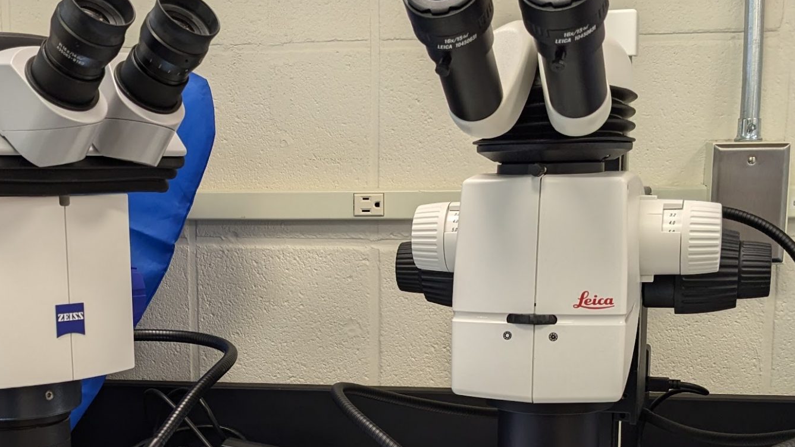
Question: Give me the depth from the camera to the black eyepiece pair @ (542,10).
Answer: About 78.4 cm.

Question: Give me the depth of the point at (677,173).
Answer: About 134.3 cm.

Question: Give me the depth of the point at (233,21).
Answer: About 140.9 cm.

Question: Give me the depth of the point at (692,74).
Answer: About 132.6 cm.

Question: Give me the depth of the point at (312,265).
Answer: About 143.0 cm.

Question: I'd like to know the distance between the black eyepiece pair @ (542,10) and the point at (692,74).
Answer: Looks like 59.0 cm.

